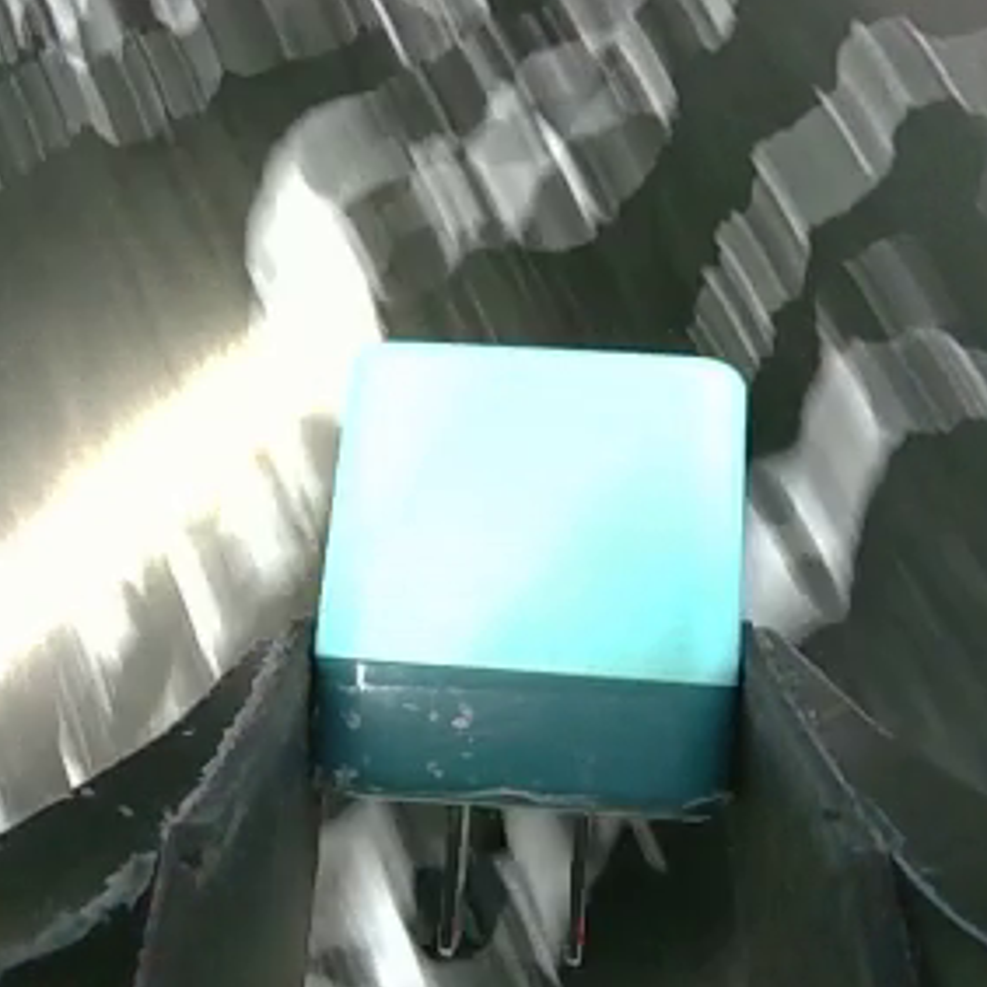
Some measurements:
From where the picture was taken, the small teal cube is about 12.7 centimeters away.
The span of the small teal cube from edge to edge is 3.9 centimeters.
